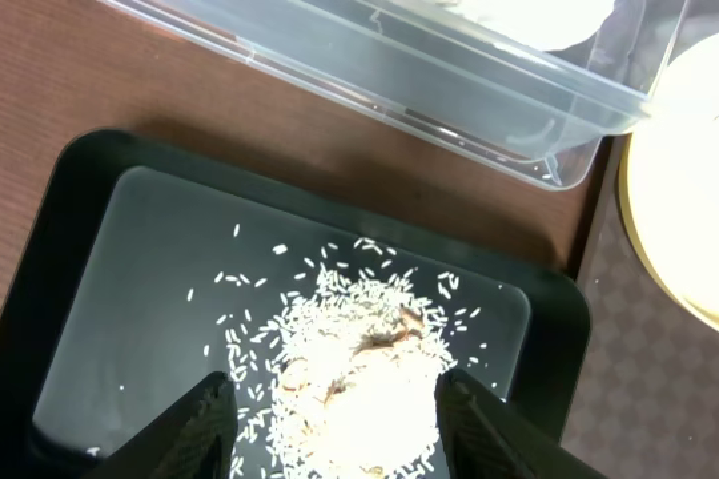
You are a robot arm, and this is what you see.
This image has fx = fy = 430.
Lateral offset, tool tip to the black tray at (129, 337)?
It's 11.1 cm to the left.

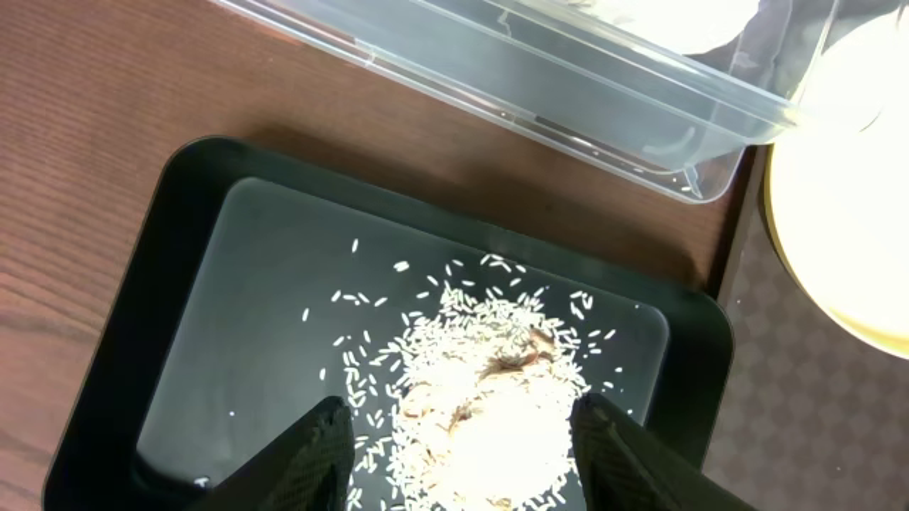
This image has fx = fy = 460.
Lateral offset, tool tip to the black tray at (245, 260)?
It's 11.0 cm to the left.

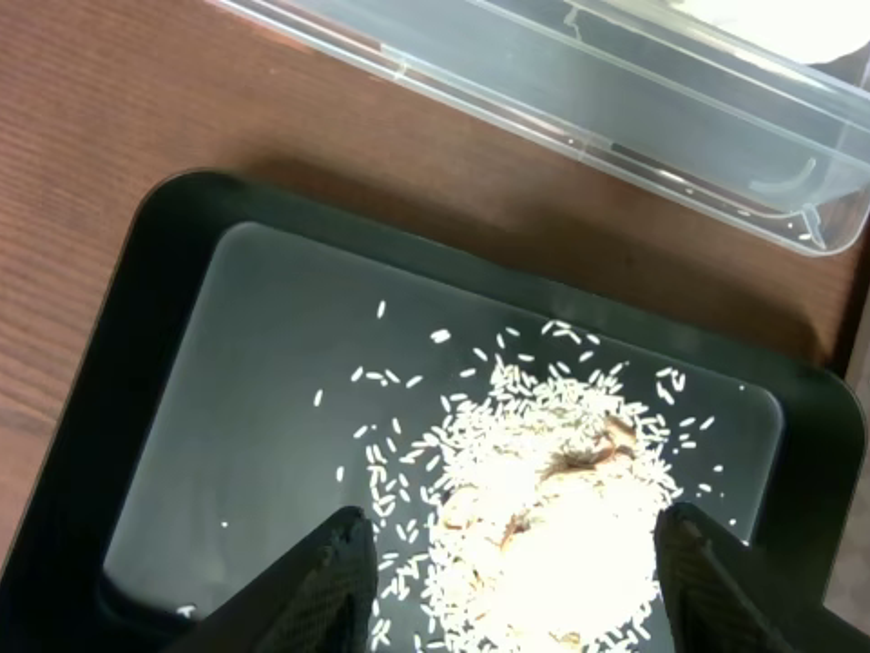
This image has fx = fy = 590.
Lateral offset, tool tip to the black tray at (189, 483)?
It's 12.8 cm to the left.

